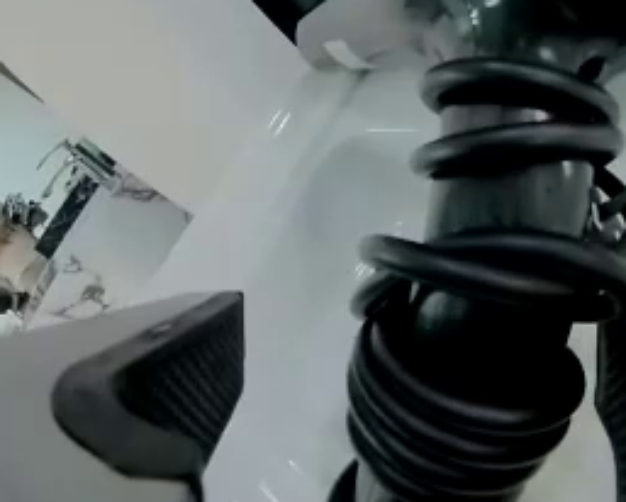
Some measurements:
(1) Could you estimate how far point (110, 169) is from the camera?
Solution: Looks like 87.1 cm.
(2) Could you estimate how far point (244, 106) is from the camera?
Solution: Looks like 45.0 cm.
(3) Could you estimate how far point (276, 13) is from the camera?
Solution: Looks like 44.6 cm.
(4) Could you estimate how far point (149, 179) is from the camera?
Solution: Looks like 45.7 cm.
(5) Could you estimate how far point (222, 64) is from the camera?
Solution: Looks like 41.9 cm.
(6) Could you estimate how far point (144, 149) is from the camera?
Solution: Looks like 43.3 cm.
